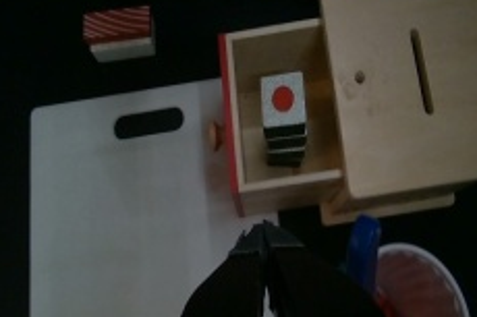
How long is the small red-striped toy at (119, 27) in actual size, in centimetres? Approximately 7 cm.
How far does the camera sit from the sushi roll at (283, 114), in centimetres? It's 27 cm away.
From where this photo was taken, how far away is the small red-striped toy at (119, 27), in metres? Maybe 0.34 m.
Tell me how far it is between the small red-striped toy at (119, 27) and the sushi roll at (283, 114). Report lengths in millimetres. Somewhere around 202 mm.
